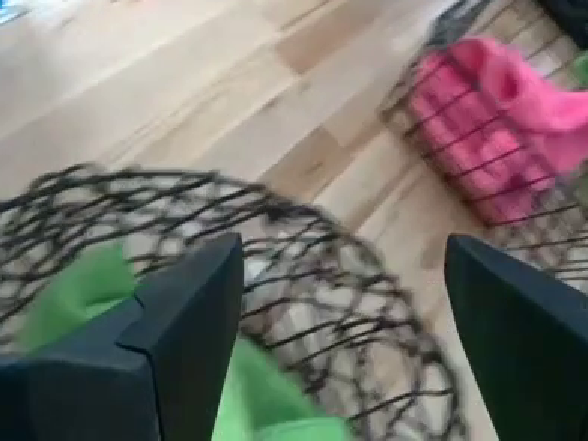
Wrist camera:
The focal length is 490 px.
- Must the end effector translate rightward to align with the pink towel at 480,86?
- Yes.
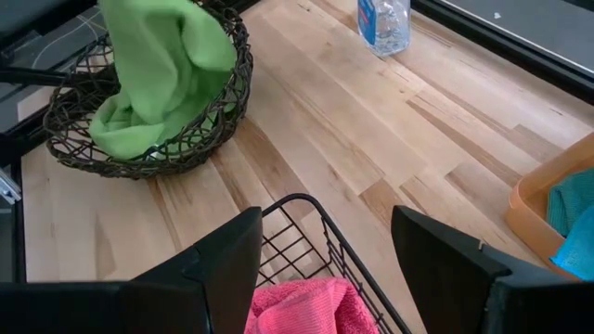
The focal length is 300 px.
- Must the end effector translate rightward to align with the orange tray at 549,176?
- Yes.
